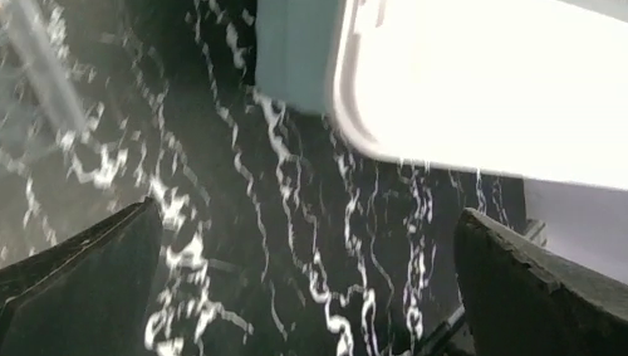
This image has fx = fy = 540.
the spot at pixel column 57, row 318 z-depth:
0.092 meters
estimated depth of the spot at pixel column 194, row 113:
0.349 meters
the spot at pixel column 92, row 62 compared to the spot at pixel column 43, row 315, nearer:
the spot at pixel column 43, row 315
